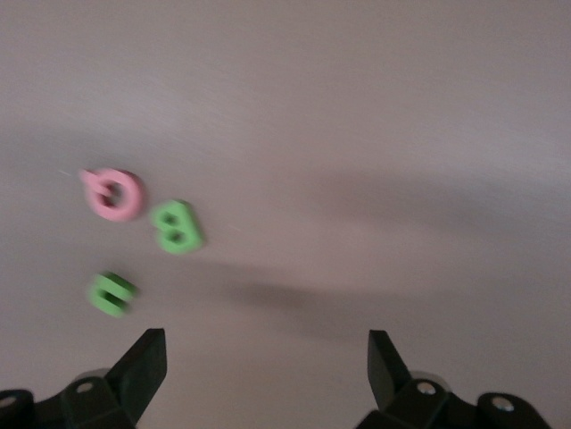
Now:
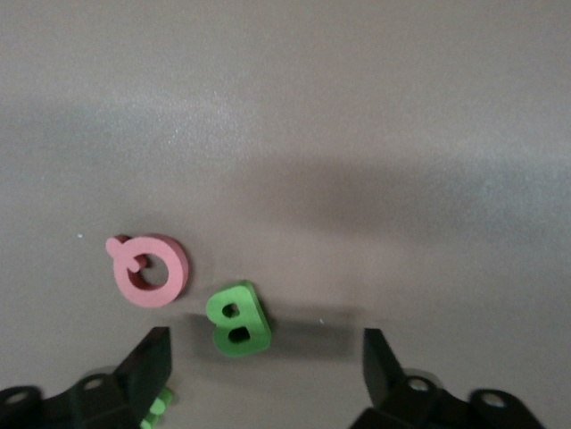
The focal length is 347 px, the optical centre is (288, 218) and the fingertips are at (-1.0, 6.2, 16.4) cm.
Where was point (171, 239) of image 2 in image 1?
[131, 174]
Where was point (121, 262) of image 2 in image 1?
[91, 187]
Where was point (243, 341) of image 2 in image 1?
[179, 243]
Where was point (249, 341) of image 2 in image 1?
[184, 244]
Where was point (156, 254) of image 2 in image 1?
[117, 181]
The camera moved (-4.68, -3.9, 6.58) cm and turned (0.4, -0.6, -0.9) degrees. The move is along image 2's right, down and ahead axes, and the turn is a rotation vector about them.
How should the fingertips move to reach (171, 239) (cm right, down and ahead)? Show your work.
Match in image 1: (131, 174)
Lens distortion: small
Without the rotation = (131, 174) rotated by (-0.4, 0.6, 0.9) degrees = (136, 174)
Disparity in y = 174 - 239 = -65 px
Pixels from centre = 174 - 218 = -44 px
Depth = (focal length × move down - pixels from centre × move ahead) / disparity = (347 × (-3.9) - (-44) × 6.58) / (-65) = (-1353.3 - (-289.52)) / (-65) = -1063.78 / (-65) = 16.4 cm
Right of the camera = (x - centre x) × depth / focal length = (171 - 288) × 16.4 / 347 = -5.5 cm
Down from the camera = (y - centre y) × depth / focal length = (239 - 218) × 16.4 / 347 = 1.0 cm
Offset = (right, down, depth) - fingertips = (-5.5, 1.0, 16.4) - (-1.0, 6.2, 16.4) = (-4.5, -5.2, 0.0) cm
Between the fingers? no
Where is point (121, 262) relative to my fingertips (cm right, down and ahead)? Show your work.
Match in image 1: (91, 187)
Lens distortion: small
Without the rotation = (91, 187) rotated by (-0.4, 0.6, 0.9) degrees = (96, 187)
Disparity in y = 187 - 262 = -75 px
Pixels from centre = 187 - 218 = -31 px
Depth = (focal length × move down - pixels from centre × move ahead) / disparity = (347 × (-3.9) - (-31) × 6.58) / (-75) = (-1353.3 - (-203.98)) / (-75) = -1149.32 / (-75) = 15.3 cm
Right of the camera = (x - centre x) × depth / focal length = (121 - 288) × 15.3 / 347 = -7.4 cm
Down from the camera = (y - centre y) × depth / focal length = (262 - 218) × 15.3 / 347 = 1.9 cm
Offset = (right, down, depth) - fingertips = (-7.4, 1.9, 15.3) - (-1.0, 6.2, 16.4) = (-6.4, -4.3, -1.1) cm
Between the fingers? no
